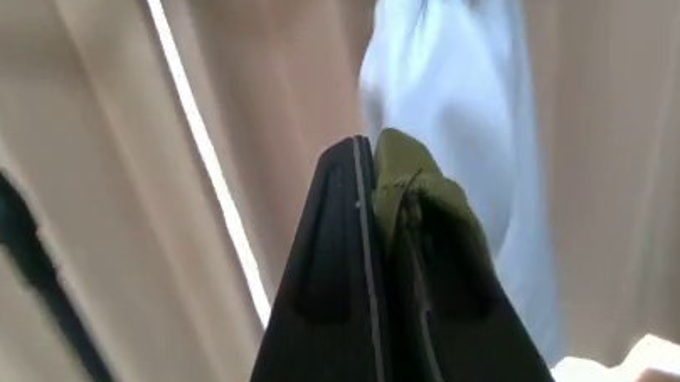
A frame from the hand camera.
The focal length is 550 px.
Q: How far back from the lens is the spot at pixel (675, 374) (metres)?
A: 0.959 m
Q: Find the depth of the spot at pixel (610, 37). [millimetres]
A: 621 mm
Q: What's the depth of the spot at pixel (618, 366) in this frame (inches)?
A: 36.7 in
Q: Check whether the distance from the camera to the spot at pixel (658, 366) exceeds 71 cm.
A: yes
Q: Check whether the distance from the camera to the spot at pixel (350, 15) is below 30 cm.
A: no
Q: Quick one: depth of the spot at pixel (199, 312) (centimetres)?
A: 76.2 cm
